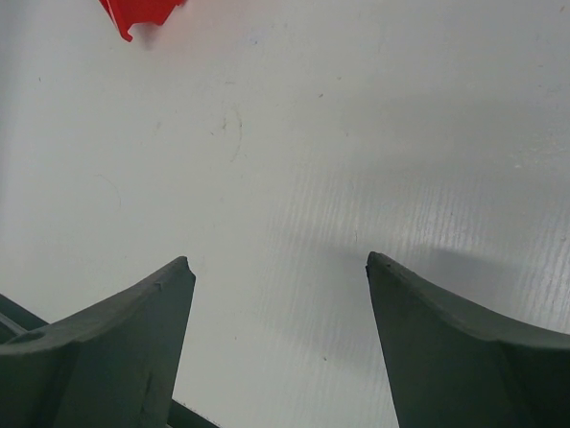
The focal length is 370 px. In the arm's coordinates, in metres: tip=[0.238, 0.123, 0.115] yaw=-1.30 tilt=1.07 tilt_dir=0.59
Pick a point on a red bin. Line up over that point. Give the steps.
Red bin: pixel (138, 2)
Where the gripper would land: (366, 259)
Error right in the picture ≈ -0.179 m
Error up in the picture ≈ 0.220 m
Picture right, in the arm's axes = (cos(yaw), sin(yaw)) = (cos(-1.30), sin(-1.30)) = (0.267, -0.964)
Picture up, in the arm's axes = (-sin(yaw), cos(yaw)) = (0.964, 0.267)
Move = error right * picture right + error up * picture up = -0.179 * (0.267, -0.964) + 0.220 * (0.964, 0.267) = (0.164, 0.231) m
New position = tip + move = (0.238, 0.123) + (0.164, 0.231) = (0.402, 0.354) m
Distance to move = sqrt(0.164^2 + 0.231^2) = 0.283 m
Lined up before moving (within 0.02 m)? 0.283 >= 0.02, so no
